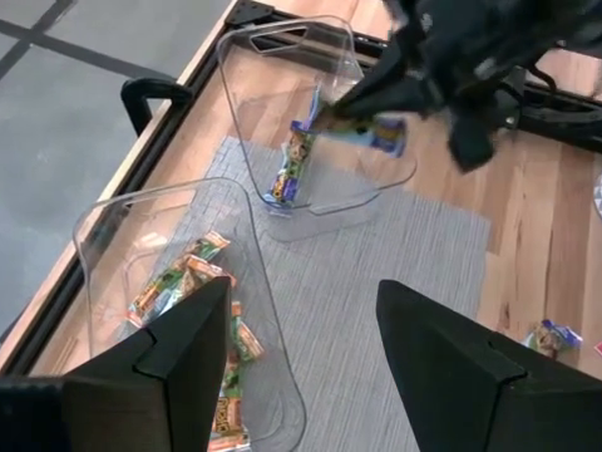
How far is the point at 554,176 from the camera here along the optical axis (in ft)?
1.965

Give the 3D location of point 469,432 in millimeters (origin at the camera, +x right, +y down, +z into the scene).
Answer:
(28, 35, 69)

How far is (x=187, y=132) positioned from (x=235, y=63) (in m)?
0.149

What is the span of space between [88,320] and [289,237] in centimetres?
24.8

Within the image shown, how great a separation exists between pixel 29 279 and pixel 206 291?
64.03 inches

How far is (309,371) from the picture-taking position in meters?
0.430

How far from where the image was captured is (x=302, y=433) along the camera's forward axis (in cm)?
40.4

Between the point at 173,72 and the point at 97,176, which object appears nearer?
the point at 97,176

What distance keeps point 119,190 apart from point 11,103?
1.706 meters

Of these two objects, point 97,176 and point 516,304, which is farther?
point 97,176

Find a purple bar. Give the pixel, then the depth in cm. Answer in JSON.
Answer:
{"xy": [291, 166], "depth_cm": 52.1}

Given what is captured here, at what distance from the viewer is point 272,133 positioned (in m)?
0.571

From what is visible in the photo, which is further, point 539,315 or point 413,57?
point 539,315

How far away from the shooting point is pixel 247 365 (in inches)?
16.86

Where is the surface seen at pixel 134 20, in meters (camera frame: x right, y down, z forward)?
(-0.857, -1.057, 2.036)

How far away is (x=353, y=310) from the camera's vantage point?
18.23 inches

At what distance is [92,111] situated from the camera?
68.94 inches

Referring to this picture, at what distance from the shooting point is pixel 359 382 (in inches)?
16.89
